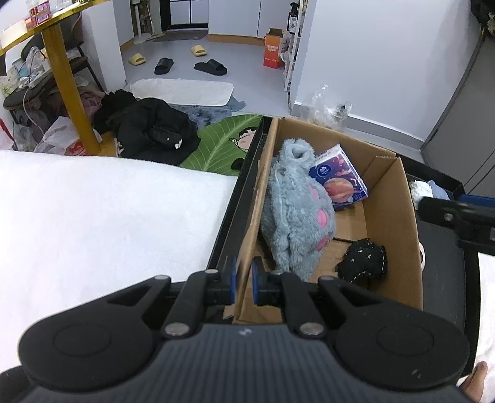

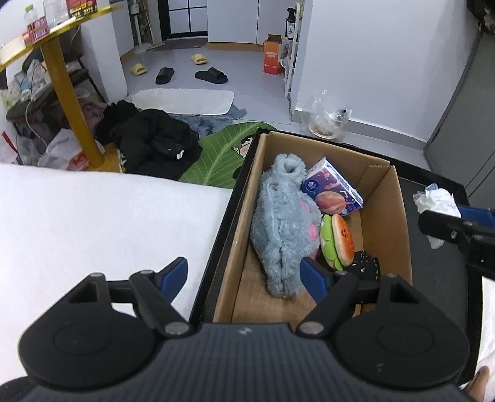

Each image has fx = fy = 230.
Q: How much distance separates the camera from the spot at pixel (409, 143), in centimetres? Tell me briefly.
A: Roughly 112.8 cm.
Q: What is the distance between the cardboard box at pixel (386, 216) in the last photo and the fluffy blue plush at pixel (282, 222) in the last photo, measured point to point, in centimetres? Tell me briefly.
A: Looks like 12.9 cm.
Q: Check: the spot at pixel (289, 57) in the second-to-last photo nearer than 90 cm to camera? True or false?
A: false
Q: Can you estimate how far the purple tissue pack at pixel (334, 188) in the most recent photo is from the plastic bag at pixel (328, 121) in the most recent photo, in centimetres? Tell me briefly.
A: roughly 90.3 cm
